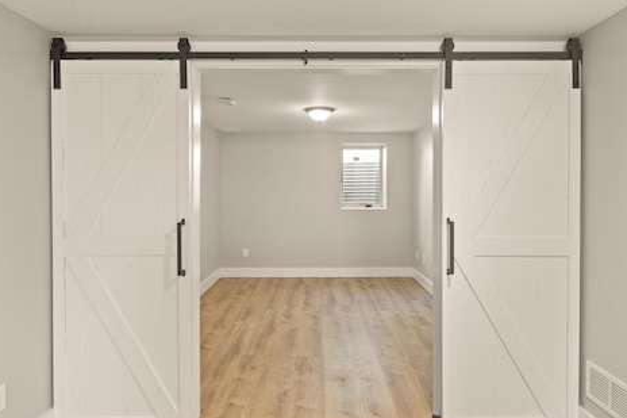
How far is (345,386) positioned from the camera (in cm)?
350

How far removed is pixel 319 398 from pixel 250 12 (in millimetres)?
2484

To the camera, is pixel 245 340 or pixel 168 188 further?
pixel 245 340

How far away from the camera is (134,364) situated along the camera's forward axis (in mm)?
2843

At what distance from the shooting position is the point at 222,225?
313 inches

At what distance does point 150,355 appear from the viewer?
284 centimetres

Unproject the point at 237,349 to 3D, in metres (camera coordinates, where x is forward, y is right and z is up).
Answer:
(4.35, -0.69, -1.27)

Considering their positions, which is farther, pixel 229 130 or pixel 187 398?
pixel 229 130

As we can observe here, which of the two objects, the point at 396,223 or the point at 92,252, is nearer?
the point at 92,252

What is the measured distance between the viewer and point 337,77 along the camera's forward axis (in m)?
4.02

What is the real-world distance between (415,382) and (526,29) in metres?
2.52

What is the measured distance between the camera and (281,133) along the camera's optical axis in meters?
7.84

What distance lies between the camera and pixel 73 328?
284cm

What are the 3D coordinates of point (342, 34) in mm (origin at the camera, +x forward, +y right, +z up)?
(2748, 170, 1015)

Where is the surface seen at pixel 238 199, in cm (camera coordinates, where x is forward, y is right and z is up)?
(792, -124, 16)

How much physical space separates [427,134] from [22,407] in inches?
223

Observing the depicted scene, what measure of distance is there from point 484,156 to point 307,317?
3.27 metres

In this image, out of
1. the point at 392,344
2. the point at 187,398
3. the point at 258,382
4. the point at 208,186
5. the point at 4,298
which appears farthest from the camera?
the point at 208,186

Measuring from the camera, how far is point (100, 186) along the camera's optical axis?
9.24 feet

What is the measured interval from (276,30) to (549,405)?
2707mm

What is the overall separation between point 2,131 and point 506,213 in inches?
108

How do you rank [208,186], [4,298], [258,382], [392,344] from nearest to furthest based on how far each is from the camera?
[4,298]
[258,382]
[392,344]
[208,186]

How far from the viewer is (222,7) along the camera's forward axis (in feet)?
7.84
